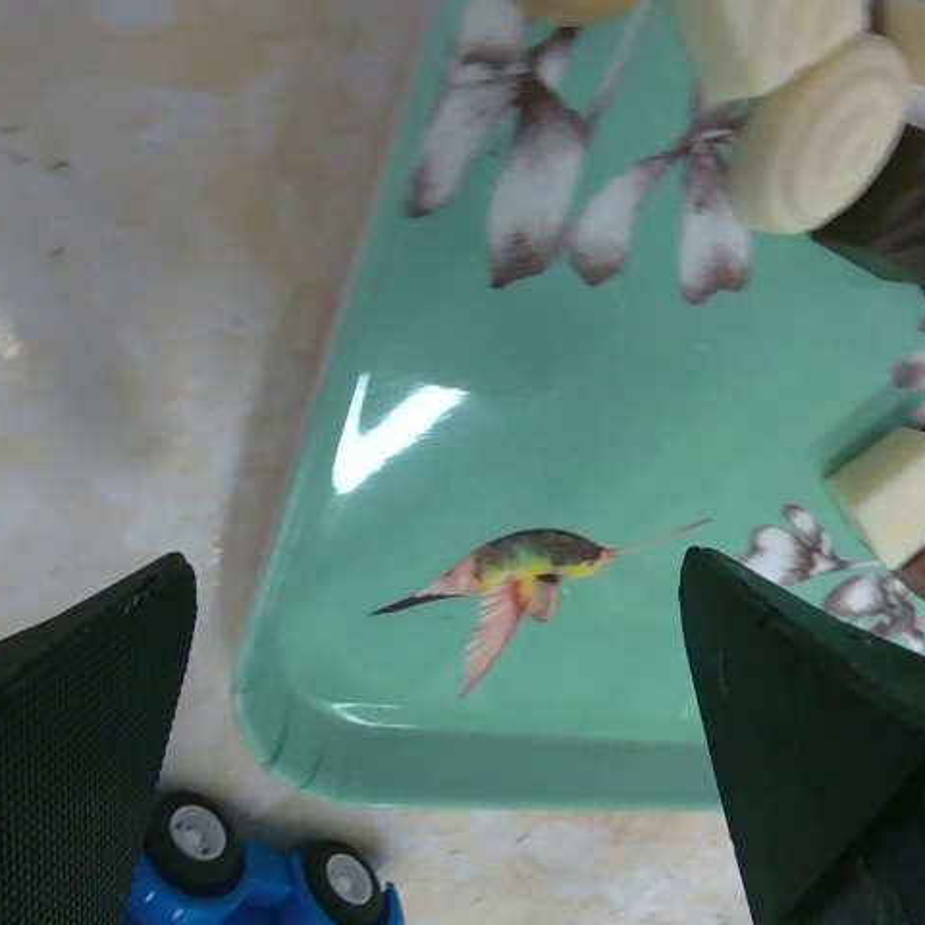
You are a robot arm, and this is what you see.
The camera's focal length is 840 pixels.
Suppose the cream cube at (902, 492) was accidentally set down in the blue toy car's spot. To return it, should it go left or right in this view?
Right.
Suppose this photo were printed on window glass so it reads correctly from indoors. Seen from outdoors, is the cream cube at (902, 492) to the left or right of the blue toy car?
Left.
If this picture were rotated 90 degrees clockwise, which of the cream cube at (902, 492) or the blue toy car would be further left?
The blue toy car.
